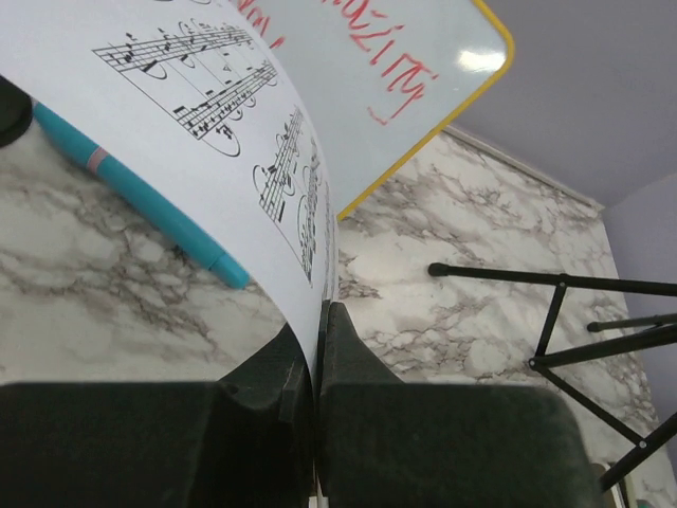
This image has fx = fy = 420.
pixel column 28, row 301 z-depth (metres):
0.323
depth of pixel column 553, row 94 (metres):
0.660
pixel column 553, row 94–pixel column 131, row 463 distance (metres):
0.776
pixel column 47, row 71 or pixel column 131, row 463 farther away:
pixel column 47, row 71
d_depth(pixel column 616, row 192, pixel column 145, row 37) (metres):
0.778
